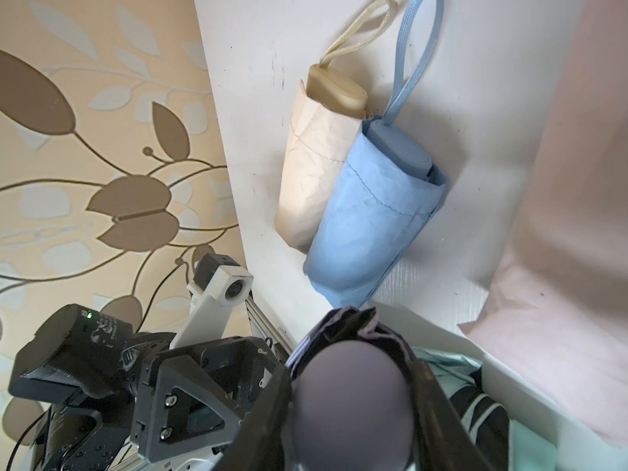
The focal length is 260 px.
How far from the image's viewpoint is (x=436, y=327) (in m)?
0.195

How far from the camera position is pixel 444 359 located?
190 millimetres

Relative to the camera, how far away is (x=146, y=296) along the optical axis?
0.649 m

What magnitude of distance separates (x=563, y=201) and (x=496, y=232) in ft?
0.195

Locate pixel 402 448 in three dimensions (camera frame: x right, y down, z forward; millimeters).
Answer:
(26, 57, 74)

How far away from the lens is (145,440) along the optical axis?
20.2cm

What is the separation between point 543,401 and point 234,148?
525mm

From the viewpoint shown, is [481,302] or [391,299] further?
[391,299]

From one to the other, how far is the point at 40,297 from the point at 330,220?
0.639m

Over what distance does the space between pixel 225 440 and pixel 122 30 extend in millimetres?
648

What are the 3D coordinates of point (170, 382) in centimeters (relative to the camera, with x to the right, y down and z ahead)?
(-10.0, 9.6, 20.0)

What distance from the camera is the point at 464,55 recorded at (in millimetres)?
132

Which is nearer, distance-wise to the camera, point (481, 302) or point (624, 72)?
point (624, 72)

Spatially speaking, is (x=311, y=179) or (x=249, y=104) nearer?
(x=311, y=179)

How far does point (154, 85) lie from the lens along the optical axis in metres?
0.560

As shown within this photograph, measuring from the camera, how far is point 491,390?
0.168m

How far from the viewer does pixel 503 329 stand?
10.9 cm

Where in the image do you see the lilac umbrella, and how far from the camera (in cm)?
(351, 391), 8.0 cm
